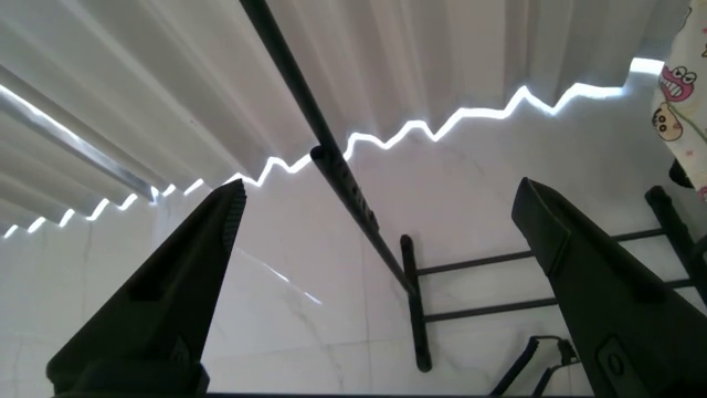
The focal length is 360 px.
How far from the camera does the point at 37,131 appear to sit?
1.256 metres

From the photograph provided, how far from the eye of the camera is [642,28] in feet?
3.491

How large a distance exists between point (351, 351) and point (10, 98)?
4.420ft

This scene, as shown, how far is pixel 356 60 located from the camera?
1140mm

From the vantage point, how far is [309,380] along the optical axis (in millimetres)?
1057

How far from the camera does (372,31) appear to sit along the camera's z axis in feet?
3.487

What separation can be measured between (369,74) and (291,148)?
0.461 m

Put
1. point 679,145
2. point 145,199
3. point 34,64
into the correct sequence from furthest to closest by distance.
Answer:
point 145,199 → point 34,64 → point 679,145

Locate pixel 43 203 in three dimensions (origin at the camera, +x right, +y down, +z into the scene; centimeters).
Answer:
(-143.8, 1.4, 164.1)

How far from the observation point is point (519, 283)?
1.026 m

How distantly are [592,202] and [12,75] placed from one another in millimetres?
1801

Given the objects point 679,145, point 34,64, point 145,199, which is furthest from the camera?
point 145,199

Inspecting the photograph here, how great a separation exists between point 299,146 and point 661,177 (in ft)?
3.966

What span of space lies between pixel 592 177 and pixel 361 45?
2.715 ft

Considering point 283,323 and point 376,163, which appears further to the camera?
point 376,163

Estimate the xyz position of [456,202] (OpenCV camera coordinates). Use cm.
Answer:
(34.7, 0.7, 120.0)

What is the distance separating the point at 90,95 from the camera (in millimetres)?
1163

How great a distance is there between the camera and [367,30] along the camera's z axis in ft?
3.470

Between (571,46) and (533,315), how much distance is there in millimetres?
852

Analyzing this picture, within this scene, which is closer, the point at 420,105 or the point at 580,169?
the point at 580,169

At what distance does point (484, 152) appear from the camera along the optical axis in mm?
1257

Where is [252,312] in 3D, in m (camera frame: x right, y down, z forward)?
(-0.342, 0.379, 1.216)

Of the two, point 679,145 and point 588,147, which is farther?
point 588,147
